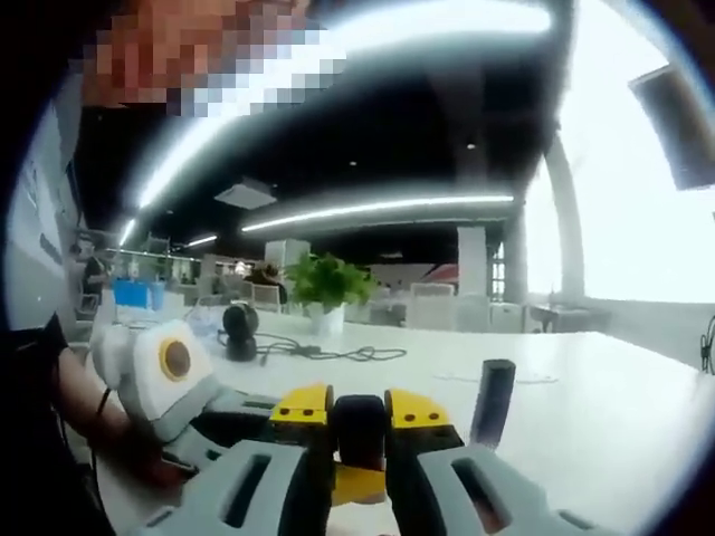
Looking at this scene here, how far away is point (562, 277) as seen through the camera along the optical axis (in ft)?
6.434

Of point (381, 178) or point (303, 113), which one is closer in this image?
point (303, 113)

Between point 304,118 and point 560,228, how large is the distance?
3.073 metres

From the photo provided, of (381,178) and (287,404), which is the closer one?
(287,404)

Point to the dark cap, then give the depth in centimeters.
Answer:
[359,422], 8.7 centimeters

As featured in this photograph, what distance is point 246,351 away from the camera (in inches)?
19.65

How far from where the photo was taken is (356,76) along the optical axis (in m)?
1.545

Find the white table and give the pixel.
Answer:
(581,402)

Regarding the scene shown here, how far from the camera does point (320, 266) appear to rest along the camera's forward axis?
881 mm

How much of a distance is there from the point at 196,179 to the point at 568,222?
507.0cm

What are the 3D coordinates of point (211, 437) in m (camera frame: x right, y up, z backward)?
(-0.105, -0.109, -0.103)

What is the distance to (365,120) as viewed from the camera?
7.060ft

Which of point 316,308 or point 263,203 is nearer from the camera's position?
point 316,308

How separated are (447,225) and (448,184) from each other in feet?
5.348

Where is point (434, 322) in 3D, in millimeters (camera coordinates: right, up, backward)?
(398, -292, -1390)

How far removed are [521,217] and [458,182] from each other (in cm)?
154.0

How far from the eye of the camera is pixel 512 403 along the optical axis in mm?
302

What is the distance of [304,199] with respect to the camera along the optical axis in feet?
12.974

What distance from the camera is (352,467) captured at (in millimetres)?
85
